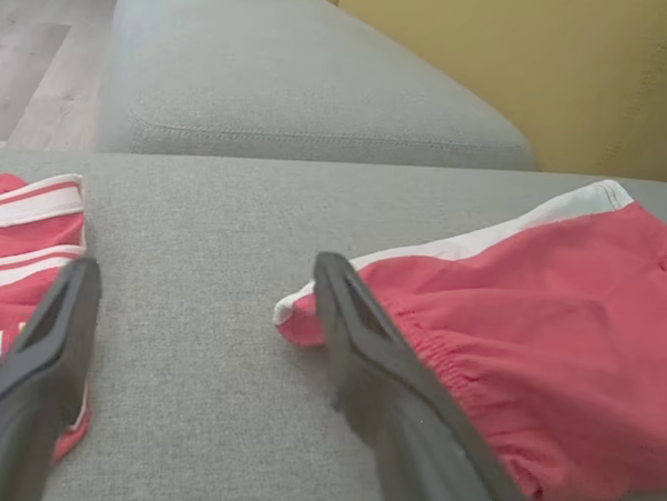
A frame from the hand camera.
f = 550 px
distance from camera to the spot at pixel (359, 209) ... 16 inches.
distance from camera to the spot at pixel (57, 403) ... 3 inches.
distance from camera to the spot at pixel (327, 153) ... 26 inches.
